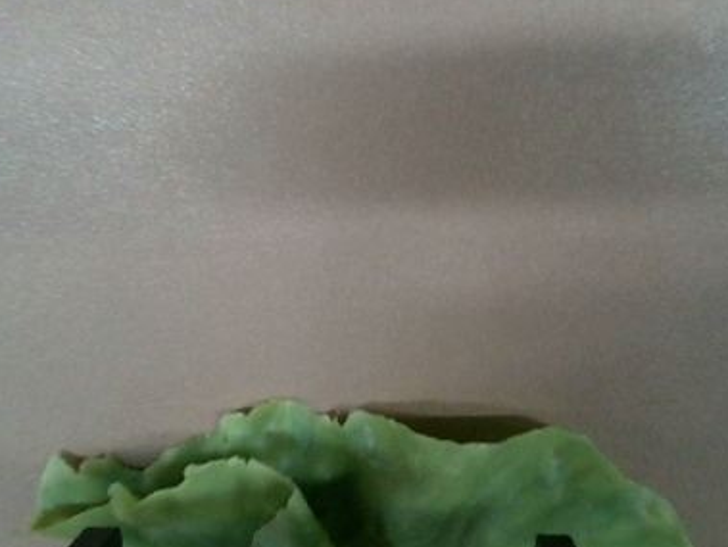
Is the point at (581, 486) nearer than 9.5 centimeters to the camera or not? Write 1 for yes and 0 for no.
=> 0
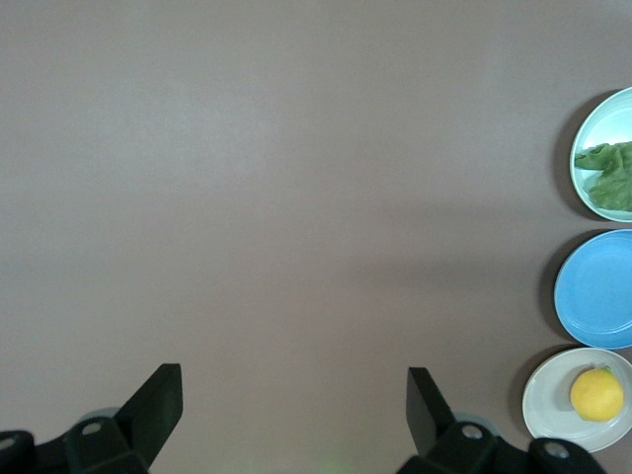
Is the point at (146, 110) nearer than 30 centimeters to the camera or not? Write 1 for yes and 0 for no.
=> 0
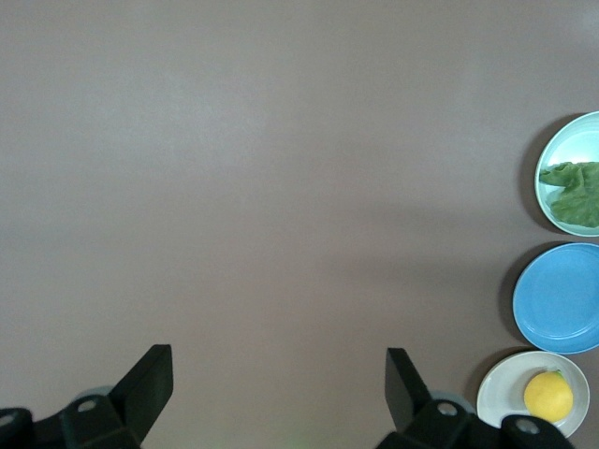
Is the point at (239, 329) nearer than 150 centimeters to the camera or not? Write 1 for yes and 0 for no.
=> 1
